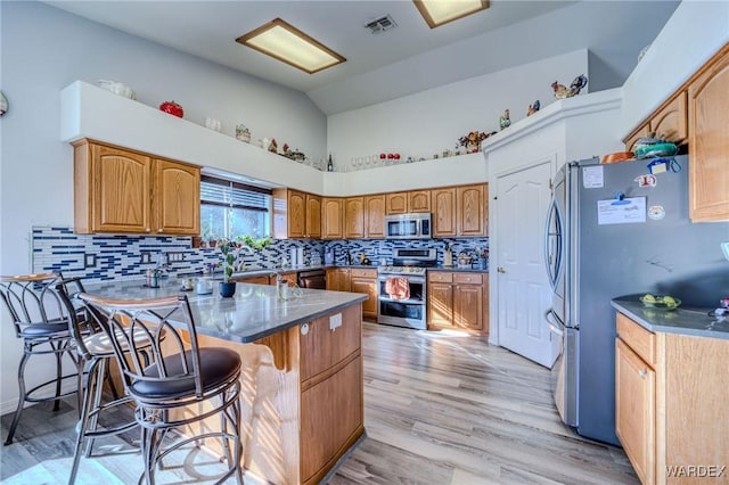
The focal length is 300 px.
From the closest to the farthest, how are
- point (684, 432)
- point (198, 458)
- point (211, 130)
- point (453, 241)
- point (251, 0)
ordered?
point (684, 432), point (198, 458), point (251, 0), point (211, 130), point (453, 241)

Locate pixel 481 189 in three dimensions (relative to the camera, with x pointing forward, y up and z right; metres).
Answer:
(4.37, 0.78, 1.72)

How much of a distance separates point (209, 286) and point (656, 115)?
3.58 m

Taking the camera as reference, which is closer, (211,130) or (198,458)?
(198,458)

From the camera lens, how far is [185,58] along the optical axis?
3580mm

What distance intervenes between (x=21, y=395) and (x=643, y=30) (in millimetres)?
6604

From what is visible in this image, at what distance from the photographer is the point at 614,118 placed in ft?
8.85

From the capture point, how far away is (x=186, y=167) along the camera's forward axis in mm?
3270

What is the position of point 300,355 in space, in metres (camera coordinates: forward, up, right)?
(1.44, -0.55, -0.31)

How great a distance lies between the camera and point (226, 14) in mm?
3002

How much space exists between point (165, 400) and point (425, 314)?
3634 millimetres

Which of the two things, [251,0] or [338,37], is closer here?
[251,0]

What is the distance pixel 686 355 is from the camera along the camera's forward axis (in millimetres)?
1309

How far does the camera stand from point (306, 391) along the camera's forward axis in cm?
149

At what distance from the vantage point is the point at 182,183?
3230 mm

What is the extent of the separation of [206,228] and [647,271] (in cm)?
433

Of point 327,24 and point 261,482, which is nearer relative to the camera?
point 261,482

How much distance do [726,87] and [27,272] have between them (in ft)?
15.5

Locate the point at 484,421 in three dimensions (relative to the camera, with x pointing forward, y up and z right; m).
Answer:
(2.12, -1.29, 0.86)

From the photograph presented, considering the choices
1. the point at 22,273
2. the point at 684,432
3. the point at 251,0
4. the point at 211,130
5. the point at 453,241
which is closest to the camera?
the point at 684,432

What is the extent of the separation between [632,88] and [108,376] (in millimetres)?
4825

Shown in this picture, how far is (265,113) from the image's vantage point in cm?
462

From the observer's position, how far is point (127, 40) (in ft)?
10.0
